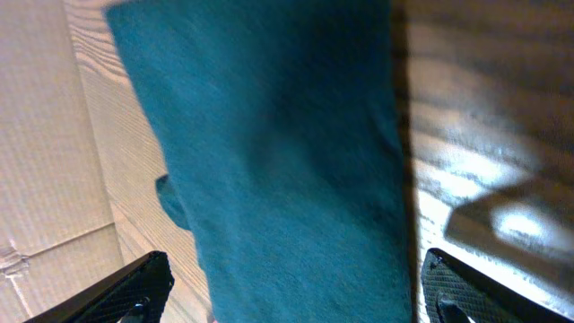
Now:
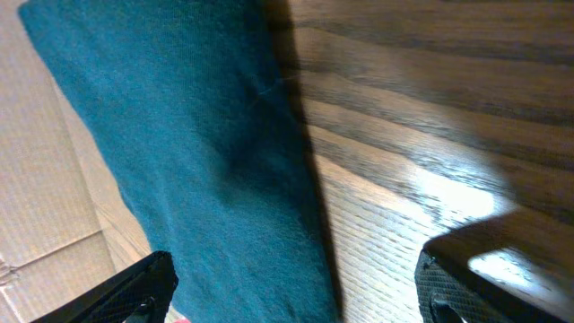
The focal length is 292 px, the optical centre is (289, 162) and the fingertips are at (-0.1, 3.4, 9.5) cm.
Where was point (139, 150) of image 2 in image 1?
[213, 164]
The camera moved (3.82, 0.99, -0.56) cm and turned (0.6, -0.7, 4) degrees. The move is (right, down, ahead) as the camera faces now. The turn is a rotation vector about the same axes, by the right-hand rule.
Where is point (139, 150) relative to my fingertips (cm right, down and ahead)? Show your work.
Same point in image 1: (213, 164)
Lens distortion: small
Corrected for the turn = (213, 164) rotated by (-0.6, 0.7, -4) degrees = (217, 172)
Disparity in x = 217 - 139 = 78 px
Pixels from centre = 217 - 289 = -72 px
Depth = (focal length * move right - pixels from centre * move ahead) / disparity = (292 * 3.82 - (-72) * (-0.56)) / 78 = (1115.44 - 40.32) / 78 = 1075.12 / 78 = 13.8 cm
Right of the camera = (x - centre x) * depth / focal length = (139 - 289) * 13.8 / 292 = -7.1 cm
Down from the camera = (y - centre y) * depth / focal length = (150 - 162) * 13.8 / 292 = -0.6 cm
Offset = (right, down, depth) - fingertips = (-7.1, -0.6, 13.8) - (-0.1, 3.4, 9.5) = (-7.0, -4.0, 4.3) cm
Is that point where the fingertips would close? no
